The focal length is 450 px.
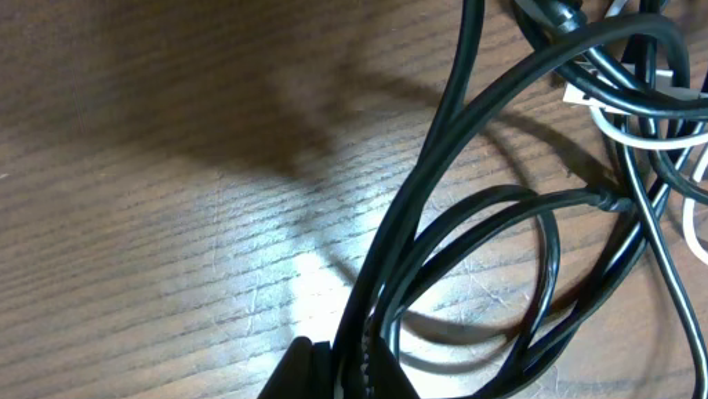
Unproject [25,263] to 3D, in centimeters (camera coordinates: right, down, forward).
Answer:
(-9.9, 1.9, 13.0)

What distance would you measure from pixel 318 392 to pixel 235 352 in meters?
0.08

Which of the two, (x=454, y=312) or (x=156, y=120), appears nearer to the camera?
(x=156, y=120)

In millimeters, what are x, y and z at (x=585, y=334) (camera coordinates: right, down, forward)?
(89, 52, 174)

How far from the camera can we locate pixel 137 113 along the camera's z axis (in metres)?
0.12

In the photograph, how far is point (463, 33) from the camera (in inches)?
5.01

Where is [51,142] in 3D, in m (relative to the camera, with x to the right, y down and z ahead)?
(-0.084, -0.016, 0.122)

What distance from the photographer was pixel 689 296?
0.18 m

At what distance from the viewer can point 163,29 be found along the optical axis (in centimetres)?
11.8

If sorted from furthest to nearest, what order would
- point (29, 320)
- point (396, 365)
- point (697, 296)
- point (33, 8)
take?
1. point (697, 296)
2. point (29, 320)
3. point (33, 8)
4. point (396, 365)

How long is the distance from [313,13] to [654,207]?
0.423 feet

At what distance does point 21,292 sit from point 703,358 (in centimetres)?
25.1

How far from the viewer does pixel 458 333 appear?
6.47 inches

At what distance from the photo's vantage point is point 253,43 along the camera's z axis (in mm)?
123

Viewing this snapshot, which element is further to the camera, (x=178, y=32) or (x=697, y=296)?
(x=697, y=296)

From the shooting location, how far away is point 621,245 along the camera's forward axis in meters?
0.16

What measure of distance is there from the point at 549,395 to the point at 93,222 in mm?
180

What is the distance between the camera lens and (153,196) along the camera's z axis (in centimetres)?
13.1

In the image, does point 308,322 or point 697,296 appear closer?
point 308,322

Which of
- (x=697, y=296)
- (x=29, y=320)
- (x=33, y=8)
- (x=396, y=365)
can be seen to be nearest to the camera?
(x=396, y=365)

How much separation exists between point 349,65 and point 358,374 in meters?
0.09

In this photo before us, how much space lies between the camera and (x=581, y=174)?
5.99 inches

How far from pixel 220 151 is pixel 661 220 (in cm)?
15.5
